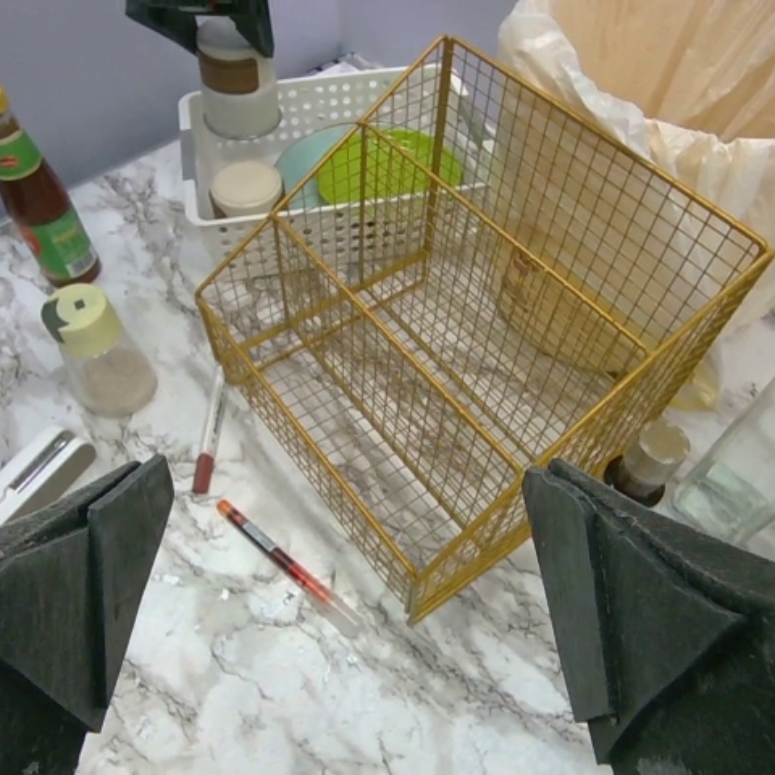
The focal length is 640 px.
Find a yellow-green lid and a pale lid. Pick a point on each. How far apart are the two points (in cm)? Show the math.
Yellow-green lid: pixel (79, 315), depth: about 45.6 cm
Pale lid: pixel (247, 184), depth: about 56.7 cm
Offset in the image plane: about 16.4 cm
Depth offset = 56.7 - 45.6 = 11.1 cm
Total distance = sqrt(offset in the image plane^2 + depth offset^2) = sqrt(16.4^2 + 11.1^2) = 19.8 cm
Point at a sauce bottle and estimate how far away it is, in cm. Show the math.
Position in the image: (36, 201)
Edge pixels: (2, 198), (51, 169)
Span in the image = sqrt((51 - 2)^2 + (198 - 169)^2) = 57 px
True span: about 4.7 cm
Distance from the camera = focal length * true span / span in the image = 640 * 4.7 / 57 = 52.8 cm
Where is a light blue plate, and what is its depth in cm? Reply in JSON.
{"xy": [297, 154], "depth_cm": 69.4}
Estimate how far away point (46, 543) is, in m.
0.095
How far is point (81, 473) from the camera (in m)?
0.501
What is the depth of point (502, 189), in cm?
46.6
